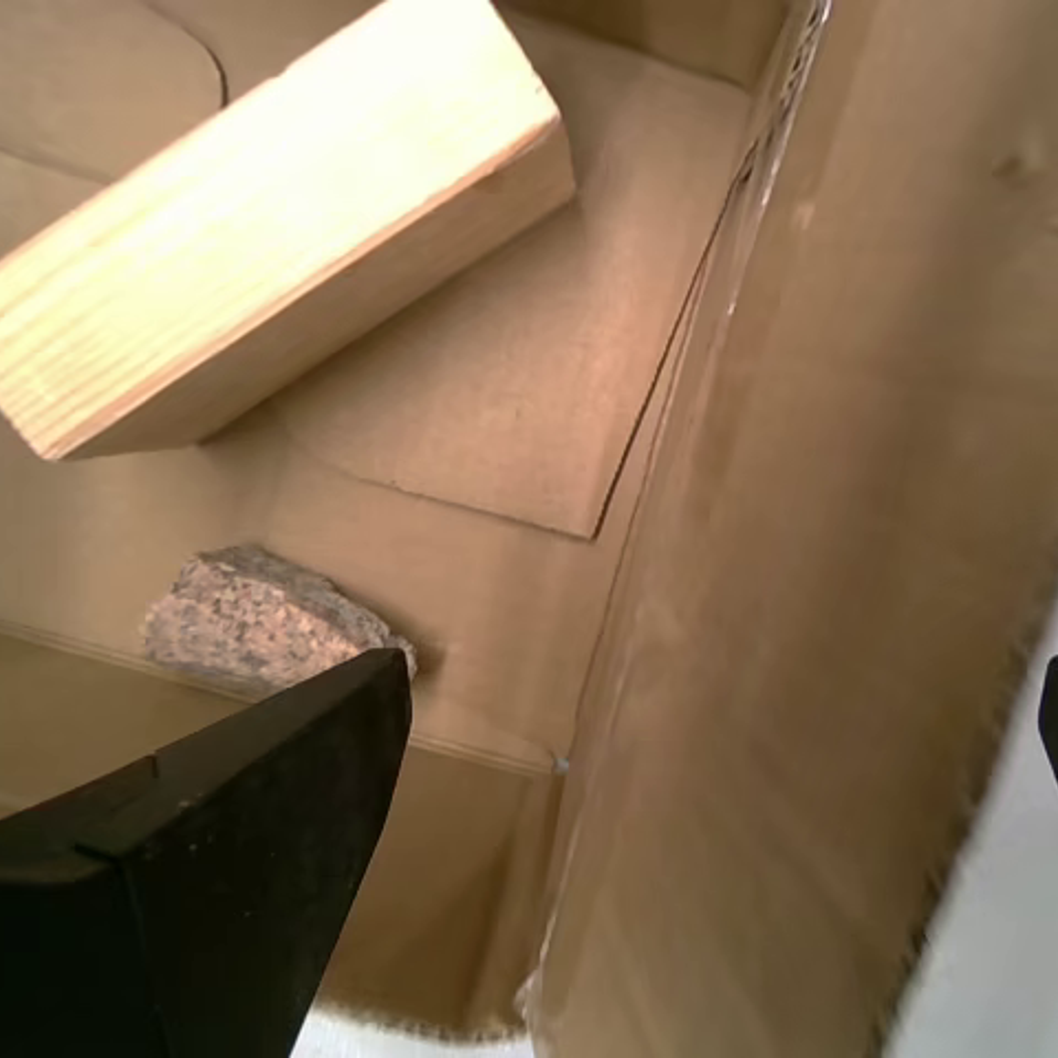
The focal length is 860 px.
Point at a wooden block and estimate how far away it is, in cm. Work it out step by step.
Pixel: (406, 148)
Opposite edges: (3, 411), (528, 67)
Size in pixels = √((528 − 3)² + (411 − 67)²) = 628 px
True size ≈ 12.4 cm
Distance from the camera = focal length × true size / size in pixels = 860 × 12.4 / 628 = 17.0 cm
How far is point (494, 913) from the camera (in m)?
0.188
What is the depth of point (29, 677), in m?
0.223
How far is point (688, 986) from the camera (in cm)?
10.3
